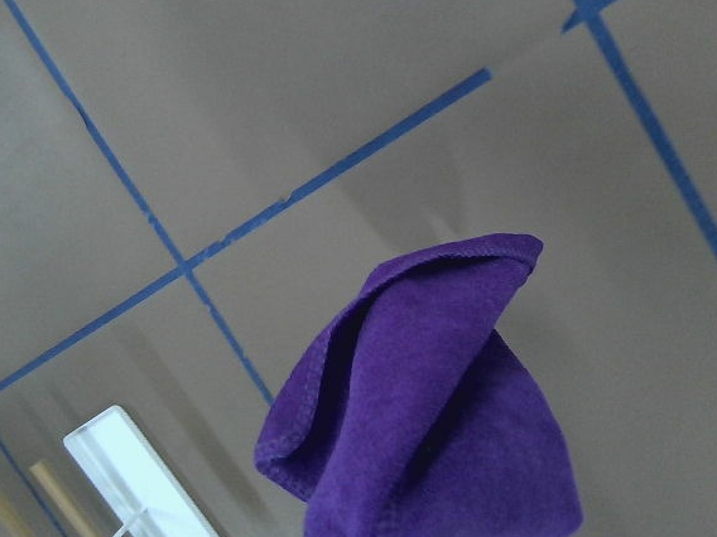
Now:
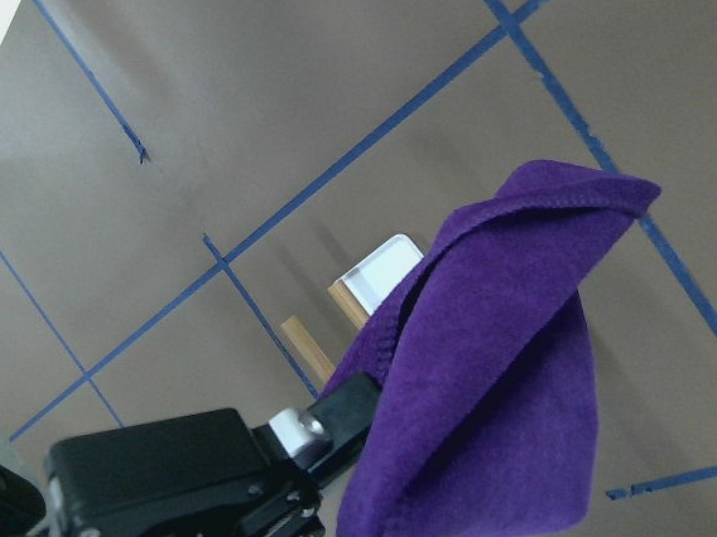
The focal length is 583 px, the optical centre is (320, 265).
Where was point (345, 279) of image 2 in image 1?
[75, 434]
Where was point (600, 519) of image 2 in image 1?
out of view
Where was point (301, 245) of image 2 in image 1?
[39, 400]
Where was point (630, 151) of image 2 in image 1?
[270, 374]
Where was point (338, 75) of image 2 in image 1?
[63, 273]
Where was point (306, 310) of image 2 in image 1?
[46, 455]
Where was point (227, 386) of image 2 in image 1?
out of view
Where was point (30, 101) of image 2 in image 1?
out of view
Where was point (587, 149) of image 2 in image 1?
[243, 365]
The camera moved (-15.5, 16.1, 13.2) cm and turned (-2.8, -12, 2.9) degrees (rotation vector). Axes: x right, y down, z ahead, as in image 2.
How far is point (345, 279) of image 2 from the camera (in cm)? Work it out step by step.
In image 1: (75, 434)
Lens distortion: small
Corrected for the turn = (75, 434) rotated by (2.8, 12, -2.9) degrees = (218, 403)
Shift in x = 218 − 345 = -127 px
Pixels from centre = 218 − 320 = -102 px
Depth = (focal length × move right − pixels from centre × move ahead) / shift = (583 × (-15.5) − (-102) × 13.2) / (-127) = (-9036.5 − (-1346.4)) / (-127) = -7690.1 / (-127) = 60.6 cm
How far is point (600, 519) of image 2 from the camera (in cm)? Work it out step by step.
In image 1: out of view, so can't triangulate
Depth ≈ 56.0 cm
